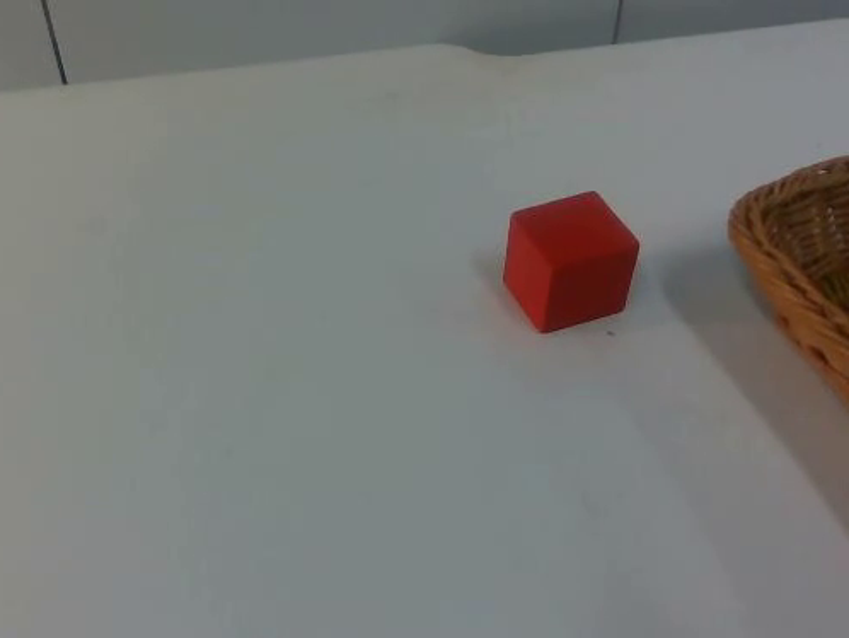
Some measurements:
Query: will need to grip the red cube, how wide is it
Result: 0.07m
Query: Depth reading at the red cube?
Result: 0.52m
